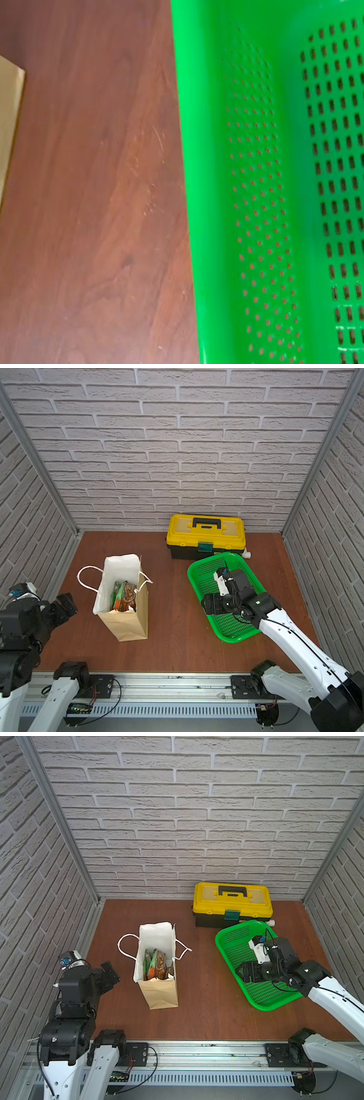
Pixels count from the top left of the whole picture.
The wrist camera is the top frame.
The distance from the camera to the green basket at pixel <195, 122> is 169mm.
The distance between the lens and point <280, 265> is 202mm.
In terms of distance to the camera, between point <105, 159> and point <217, 241> the larger belongs to point <105, 159>.
Between the green basket at pixel <195, 122> and point <41, 82>, the distance is 217mm.
The estimated depth of point <8, 46> from the camera is 367mm.
Measured from the camera, point <322, 290> is 218mm away.
Going straight from point <8, 46> to point <322, 290> covers 319mm.
In this image, the depth of point <41, 82> is roughly 344mm.
